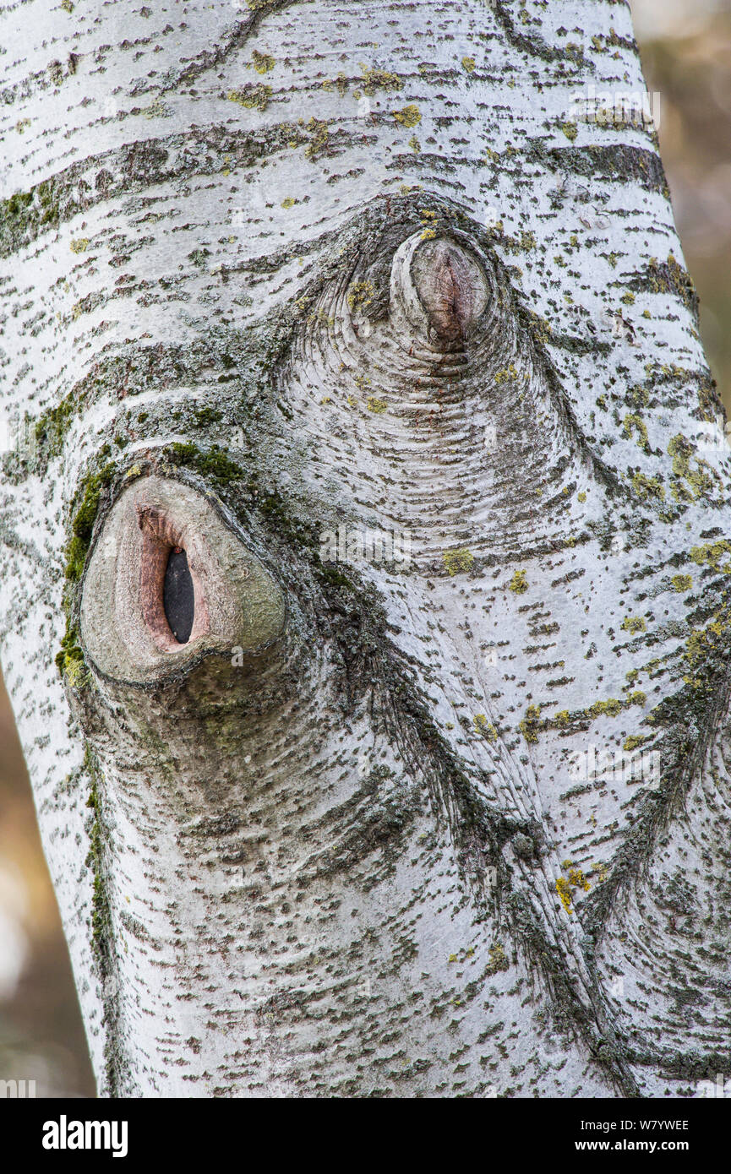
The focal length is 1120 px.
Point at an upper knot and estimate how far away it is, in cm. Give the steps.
Position in the image: (439, 290)
Opposite edges: (417, 235), (460, 348)
Size in pixels = √((460 - 417)² + (348 - 235)²) = 121 px
Physical size ≈ 5.2 cm
Depth = focal length × physical size / size in pixels = 1120 × 5.2 / 121 = 48.1 cm
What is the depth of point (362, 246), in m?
0.499
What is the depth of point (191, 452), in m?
0.472
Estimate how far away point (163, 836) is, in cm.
46.6
